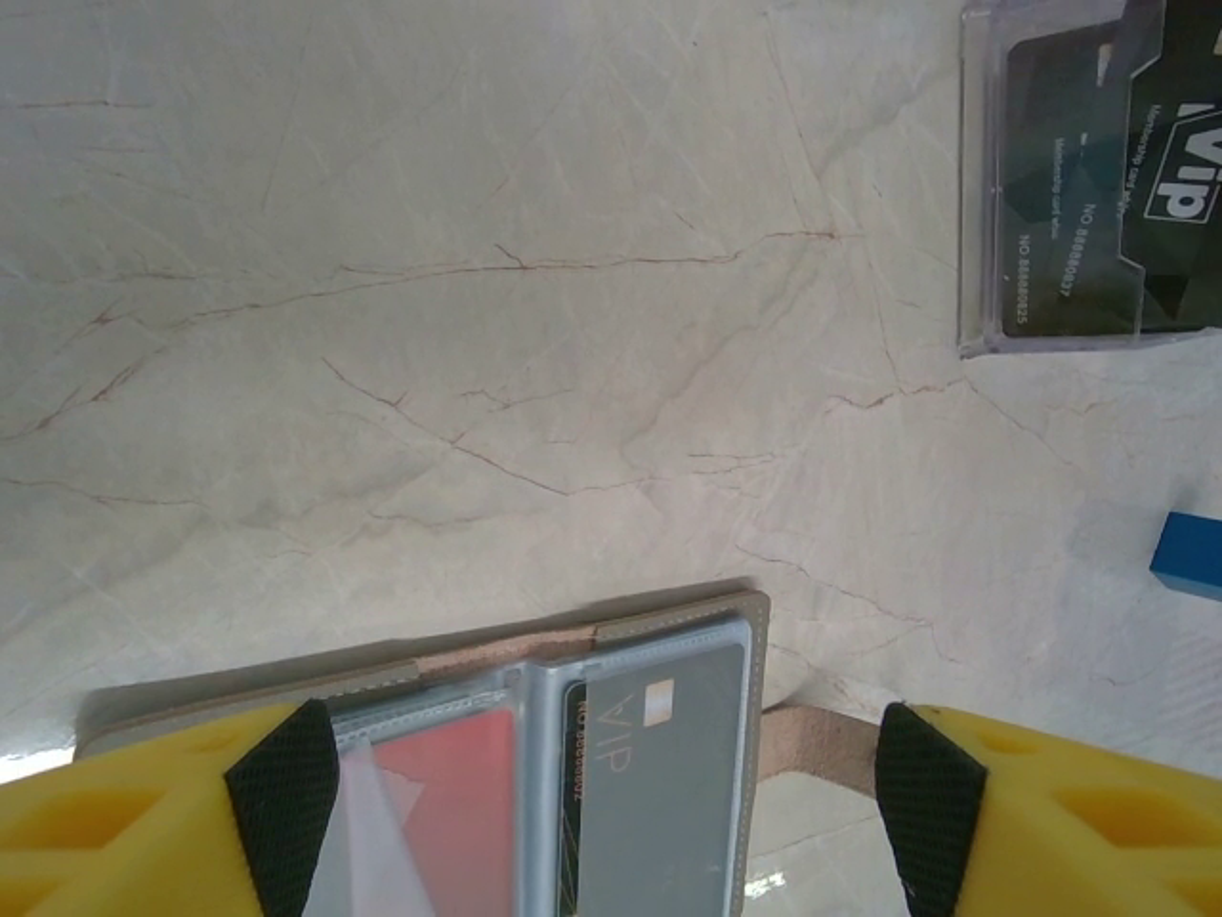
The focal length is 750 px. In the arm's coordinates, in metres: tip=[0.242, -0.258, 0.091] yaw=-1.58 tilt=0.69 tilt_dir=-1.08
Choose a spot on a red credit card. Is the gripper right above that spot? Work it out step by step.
Red credit card: pixel (455, 816)
Going straight down, the gripper lands at: (391, 593)
Gap right in the image ≈ 0.008 m
Gap up in the image ≈ -0.048 m
Image right, in the arm's axes = (cos(yaw), sin(yaw)) = (cos(-1.58), sin(-1.58)) = (-0.009, -1.000)
Image up, in the arm's axes = (-sin(yaw), cos(yaw)) = (1.000, -0.009)
Move = gap right × image right + gap up × image up = 0.008 × (-0.009, -1.000) + (-0.048) × (1.000, -0.009) = (-0.048, -0.008) m
New position = tip + move = (0.242, -0.258) + (-0.048, -0.008) = (0.194, -0.266) m
Distance to move = √((-0.048)² + (-0.008)²) = 0.049 m
Lined up (within 0.02 m)? 0.049 ≥ 0.02, so no
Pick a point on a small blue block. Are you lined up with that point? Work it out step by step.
Small blue block: pixel (1186, 562)
Going straight down, the gripper lands at: (391, 593)
Gap right in the image ≈ 0.378 m
Gap up in the image ≈ -0.054 m (as if seen from straight overhead; perspective puts the point's pixel above the landing spot)
Image right, in the arm's axes = (cos(yaw), sin(yaw)) = (cos(-1.58), sin(-1.58)) = (-0.009, -1.000)
Image up, in the arm's axes = (-sin(yaw), cos(yaw)) = (1.000, -0.009)
Move = gap right × image right + gap up × image up = 0.378 × (-0.009, -1.000) + (-0.054) × (1.000, -0.009) = (-0.057, -0.378) m
New position = tip + move = (0.242, -0.258) + (-0.057, -0.378) = (0.185, -0.636) m
Distance to move = √((-0.057)² + (-0.378)²) = 0.382 m
Lined up (within 0.02 m)? 0.382 ≥ 0.02, so no
